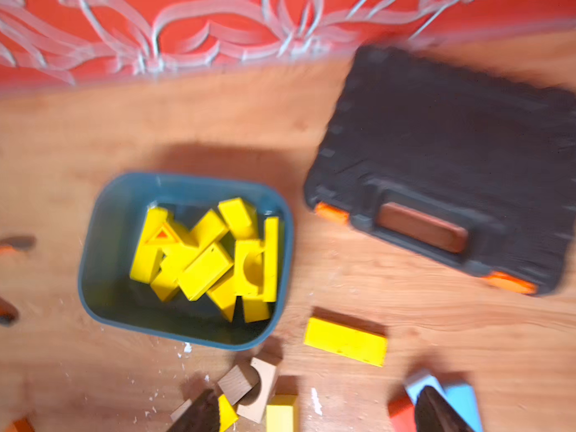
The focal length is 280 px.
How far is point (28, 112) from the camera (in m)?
0.472
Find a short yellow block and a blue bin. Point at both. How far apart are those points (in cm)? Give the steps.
Short yellow block: pixel (354, 344), depth ~ 31.6 cm
Blue bin: pixel (121, 302), depth ~ 35.1 cm
Offset in the image plane ~ 29.1 cm
Depth offset = 35.1 - 31.6 = 3.5 cm
Distance = sqrt(offset in the image plane**2 + depth offset**2) = sqrt(29.1**2 + 3.5**2) = 29.3 cm
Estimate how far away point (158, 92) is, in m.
0.432
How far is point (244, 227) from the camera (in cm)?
33.8
